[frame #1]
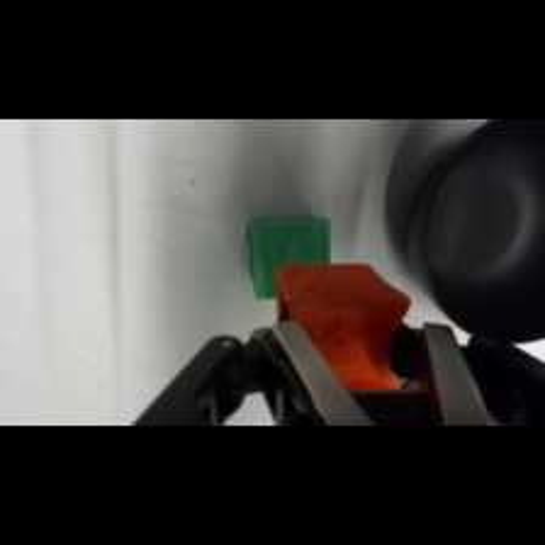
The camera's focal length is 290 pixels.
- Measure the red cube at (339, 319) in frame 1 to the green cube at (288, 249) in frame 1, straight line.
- 3.5 inches.
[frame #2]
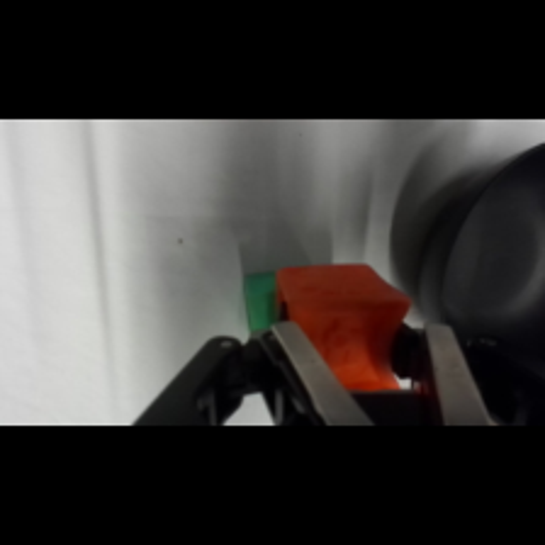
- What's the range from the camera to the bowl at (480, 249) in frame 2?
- 9.7 inches.
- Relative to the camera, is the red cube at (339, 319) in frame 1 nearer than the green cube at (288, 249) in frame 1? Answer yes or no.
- Yes.
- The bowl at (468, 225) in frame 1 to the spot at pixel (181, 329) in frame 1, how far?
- 11.0 inches.
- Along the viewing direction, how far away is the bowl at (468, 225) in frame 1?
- 10.6 inches.
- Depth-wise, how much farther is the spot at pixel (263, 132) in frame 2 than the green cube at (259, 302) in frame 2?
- 1.3 inches.
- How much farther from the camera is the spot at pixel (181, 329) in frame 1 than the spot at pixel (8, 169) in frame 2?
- 2.7 inches.
